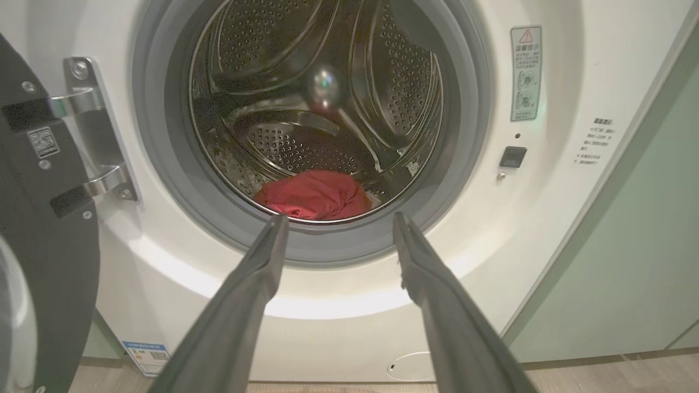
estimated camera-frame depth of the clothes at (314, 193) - 500 millimetres
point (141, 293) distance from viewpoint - 346 millimetres
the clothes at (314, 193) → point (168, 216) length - 245 millimetres
